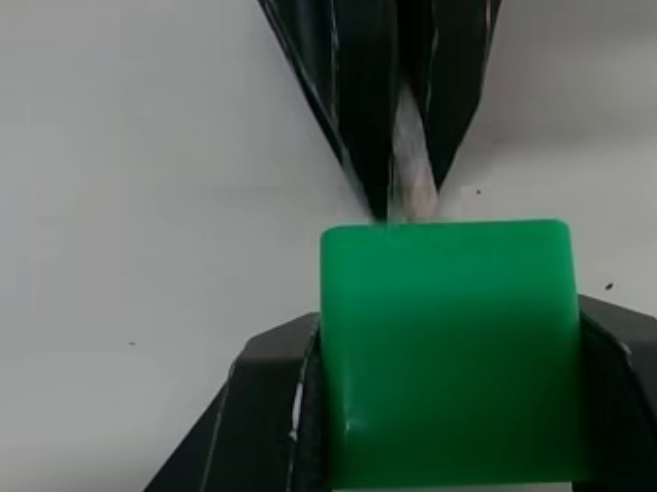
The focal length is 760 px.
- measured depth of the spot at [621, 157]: 10.9 centimeters
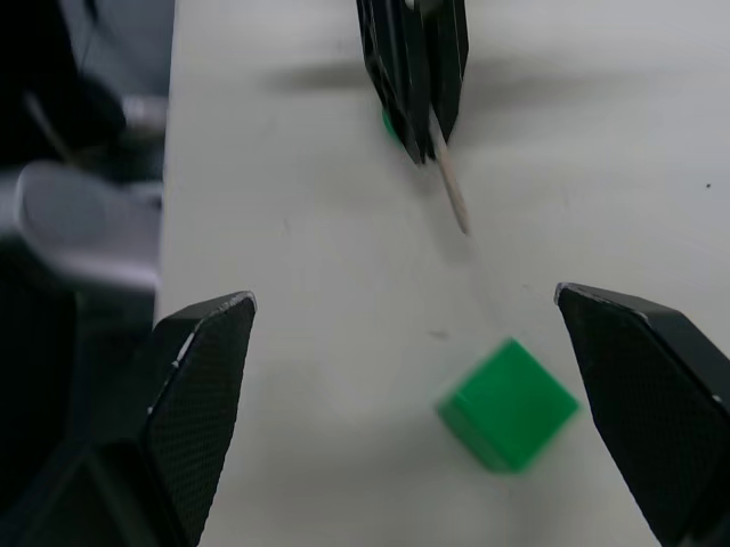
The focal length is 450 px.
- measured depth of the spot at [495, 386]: 12.2 centimeters
